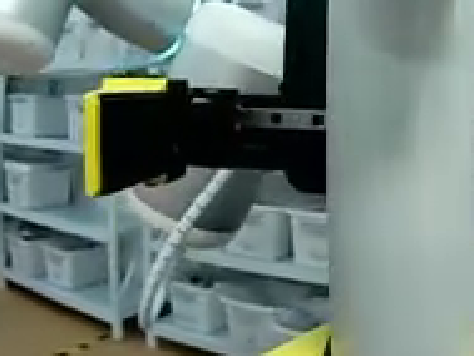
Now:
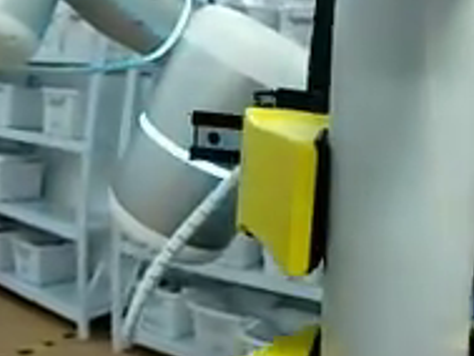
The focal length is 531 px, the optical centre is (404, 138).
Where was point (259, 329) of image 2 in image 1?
[292, 320]
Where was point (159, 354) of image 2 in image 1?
[193, 350]
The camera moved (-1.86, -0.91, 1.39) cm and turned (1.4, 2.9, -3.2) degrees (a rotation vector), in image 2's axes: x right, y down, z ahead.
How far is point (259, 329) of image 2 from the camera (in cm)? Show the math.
Match in image 1: (292, 320)
Lens distortion: too large to triangulate
Depth by eye ~ 193.7 cm
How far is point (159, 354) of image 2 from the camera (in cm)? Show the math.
Match in image 1: (193, 350)
Lens distortion: too large to triangulate
Depth by eye ~ 215.4 cm
